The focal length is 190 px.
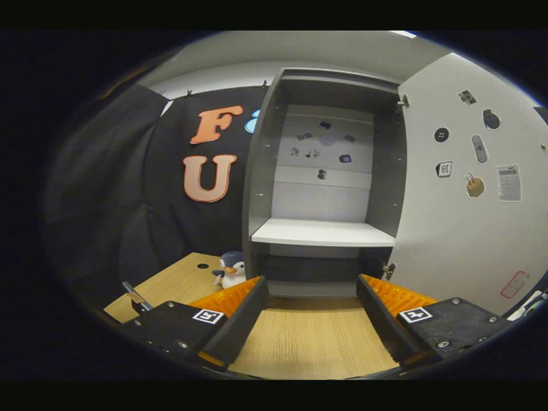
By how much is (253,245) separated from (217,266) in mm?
541

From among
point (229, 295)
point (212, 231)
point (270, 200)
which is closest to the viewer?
point (229, 295)

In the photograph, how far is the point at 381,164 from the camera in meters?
0.56

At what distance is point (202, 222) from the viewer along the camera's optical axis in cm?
88.9

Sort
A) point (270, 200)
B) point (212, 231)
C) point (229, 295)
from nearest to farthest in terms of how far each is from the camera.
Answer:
point (229, 295) → point (270, 200) → point (212, 231)

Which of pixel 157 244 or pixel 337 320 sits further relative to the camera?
pixel 157 244

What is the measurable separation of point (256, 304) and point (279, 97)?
60.9 cm

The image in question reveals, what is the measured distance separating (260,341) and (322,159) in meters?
0.78

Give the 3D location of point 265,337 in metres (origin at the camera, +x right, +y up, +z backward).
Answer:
(-0.054, -0.459, -0.427)

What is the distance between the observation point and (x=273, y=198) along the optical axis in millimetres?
741

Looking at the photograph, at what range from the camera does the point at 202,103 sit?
2.895 ft

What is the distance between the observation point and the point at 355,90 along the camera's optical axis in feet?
1.49

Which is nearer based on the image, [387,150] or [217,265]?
[387,150]

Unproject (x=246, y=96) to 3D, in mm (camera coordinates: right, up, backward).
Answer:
(-189, 691, -849)

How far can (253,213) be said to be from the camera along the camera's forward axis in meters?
0.48

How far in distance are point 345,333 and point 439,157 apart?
0.60 m

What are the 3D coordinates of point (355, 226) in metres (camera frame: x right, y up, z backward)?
(0.302, -0.088, -0.620)

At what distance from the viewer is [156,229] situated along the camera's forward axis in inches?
33.74

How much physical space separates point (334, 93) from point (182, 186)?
0.84m

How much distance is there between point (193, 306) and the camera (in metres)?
0.09

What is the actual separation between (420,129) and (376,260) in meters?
0.49

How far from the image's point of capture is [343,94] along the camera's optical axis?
0.51 m

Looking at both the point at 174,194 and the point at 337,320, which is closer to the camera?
the point at 337,320
